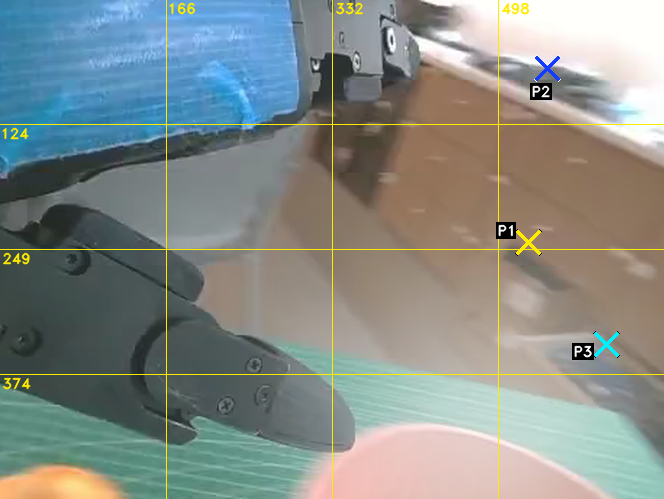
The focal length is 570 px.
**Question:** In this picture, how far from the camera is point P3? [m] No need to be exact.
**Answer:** 1.7 metres.

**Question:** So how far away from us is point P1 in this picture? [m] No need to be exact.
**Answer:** 2.0 metres.

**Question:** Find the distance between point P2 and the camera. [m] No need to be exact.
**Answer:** 2.3 metres.

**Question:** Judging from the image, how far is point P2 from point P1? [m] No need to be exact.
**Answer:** 0.8 metres.

